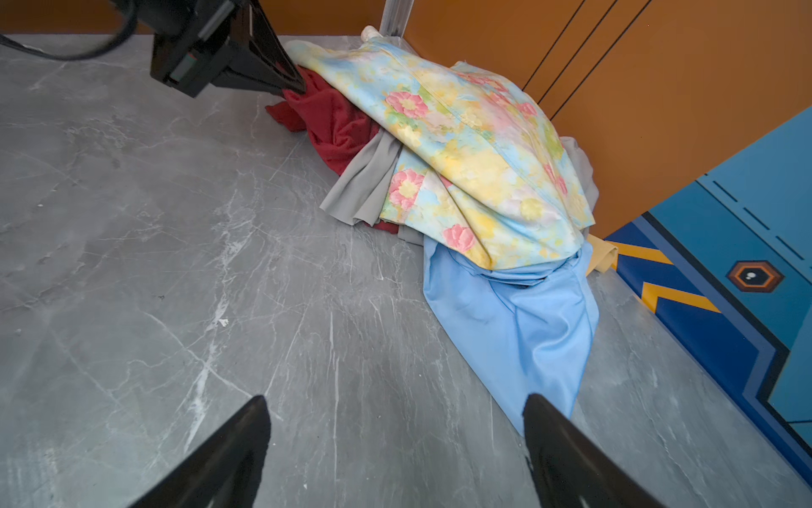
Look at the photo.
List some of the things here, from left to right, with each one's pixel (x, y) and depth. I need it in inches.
dark red cloth: [337, 129], 12.6 in
gray cloth: [359, 194], 12.9 in
gray cloth: [409, 234], 13.5 in
yellow floral cloth: [481, 171], 11.4 in
light blue cloth: [523, 331], 12.6 in
gray cloth: [583, 169], 16.6 in
beige cloth: [604, 255], 15.8 in

